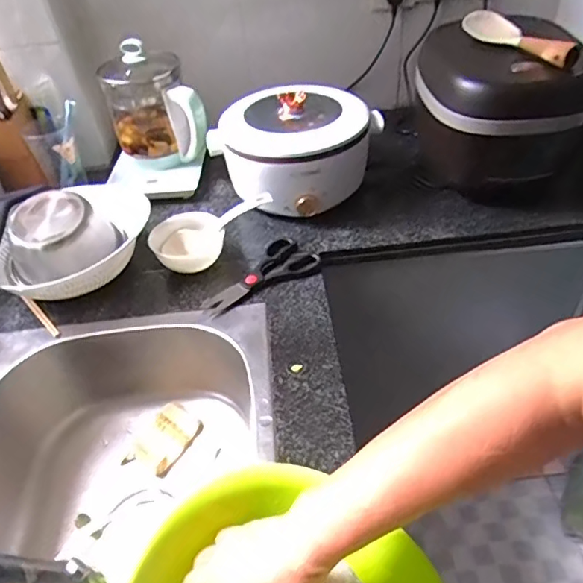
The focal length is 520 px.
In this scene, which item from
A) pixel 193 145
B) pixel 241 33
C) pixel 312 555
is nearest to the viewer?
pixel 312 555

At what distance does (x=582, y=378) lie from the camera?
290mm

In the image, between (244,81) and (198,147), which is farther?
(244,81)

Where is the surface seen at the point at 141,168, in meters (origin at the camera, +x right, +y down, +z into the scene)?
(-0.309, -0.252, 1.064)

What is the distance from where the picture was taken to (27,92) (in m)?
1.041

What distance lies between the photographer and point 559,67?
0.789 metres

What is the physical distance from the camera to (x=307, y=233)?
90.4 centimetres

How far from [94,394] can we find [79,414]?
39 mm

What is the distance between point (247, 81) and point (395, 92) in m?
0.608

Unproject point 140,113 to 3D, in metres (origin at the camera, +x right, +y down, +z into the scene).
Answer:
(-0.314, -0.370, 1.077)

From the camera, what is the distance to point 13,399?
72.8cm

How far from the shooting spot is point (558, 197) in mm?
910

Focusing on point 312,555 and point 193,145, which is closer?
point 312,555

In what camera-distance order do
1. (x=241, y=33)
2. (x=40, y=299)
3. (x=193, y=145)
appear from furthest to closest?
(x=241, y=33) → (x=193, y=145) → (x=40, y=299)

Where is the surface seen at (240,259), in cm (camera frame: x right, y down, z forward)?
(-8.5, -5.4, 85.7)

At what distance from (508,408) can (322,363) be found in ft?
1.255

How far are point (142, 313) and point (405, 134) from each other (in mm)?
684

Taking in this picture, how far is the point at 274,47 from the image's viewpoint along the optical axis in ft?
4.959

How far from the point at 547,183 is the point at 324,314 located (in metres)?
0.468

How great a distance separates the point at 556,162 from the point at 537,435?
2.207 ft

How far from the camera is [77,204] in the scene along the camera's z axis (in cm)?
81.4

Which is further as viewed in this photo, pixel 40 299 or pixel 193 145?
pixel 193 145

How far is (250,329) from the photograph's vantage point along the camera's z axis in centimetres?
74.1
